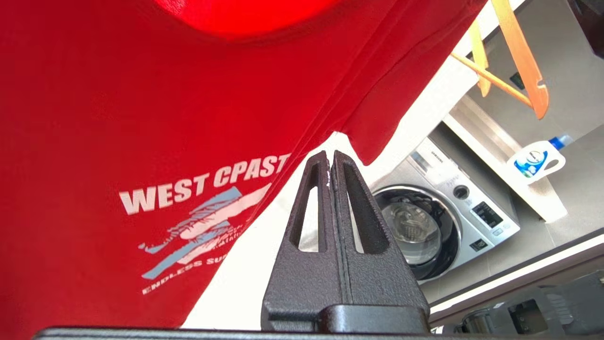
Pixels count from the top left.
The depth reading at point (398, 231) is 1.48 meters.
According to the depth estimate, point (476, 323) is 0.46 meters from the camera.
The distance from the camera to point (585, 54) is 1.30 meters.
